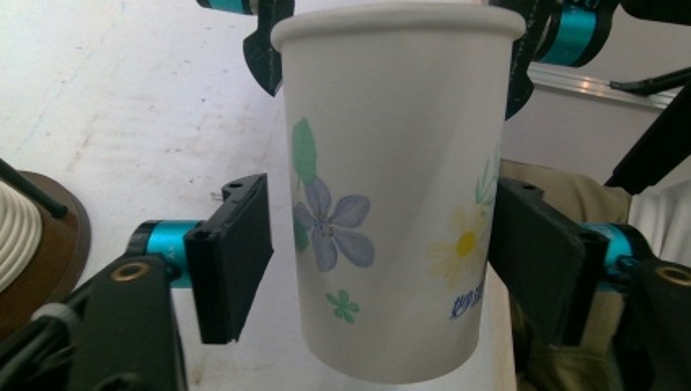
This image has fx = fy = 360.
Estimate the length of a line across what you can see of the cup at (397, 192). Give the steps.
Actual size ≈ 4.1 cm
Opposite edges: (292, 192), (494, 192)
Size in pixels = 494 - 292 = 202 px
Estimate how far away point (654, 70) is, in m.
1.138
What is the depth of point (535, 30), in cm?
8.9
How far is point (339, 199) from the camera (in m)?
0.065
